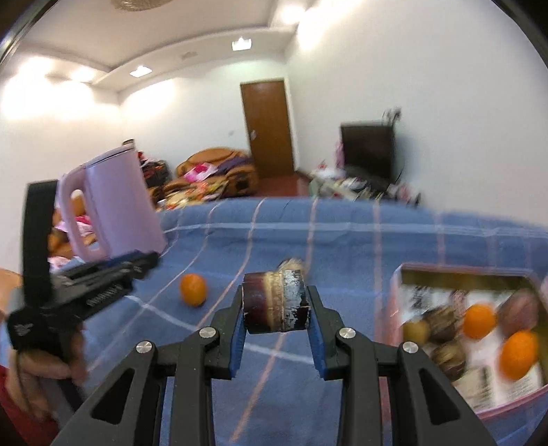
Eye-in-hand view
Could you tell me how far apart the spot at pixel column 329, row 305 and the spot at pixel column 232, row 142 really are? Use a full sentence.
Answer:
Taking depth into account, the spot at pixel column 329, row 305 and the spot at pixel column 232, row 142 are 13.9 feet apart.
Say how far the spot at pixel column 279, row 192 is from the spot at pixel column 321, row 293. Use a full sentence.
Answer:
The spot at pixel column 279, row 192 and the spot at pixel column 321, row 293 are 10.5 feet apart.
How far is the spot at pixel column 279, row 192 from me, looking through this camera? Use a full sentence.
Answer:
The distance between the lens and the spot at pixel column 279, row 192 is 11.1 feet.
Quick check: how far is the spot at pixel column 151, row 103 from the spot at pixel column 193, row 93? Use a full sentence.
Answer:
The spot at pixel column 193, row 93 lies at a distance from the spot at pixel column 151, row 103 of about 3.0 feet.
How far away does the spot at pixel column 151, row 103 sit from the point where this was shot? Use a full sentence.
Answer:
From where the picture was taken, the spot at pixel column 151, row 103 is about 11.1 feet away.
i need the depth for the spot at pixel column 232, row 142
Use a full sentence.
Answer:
Along the camera's viewing axis, the spot at pixel column 232, row 142 is 13.1 feet out.
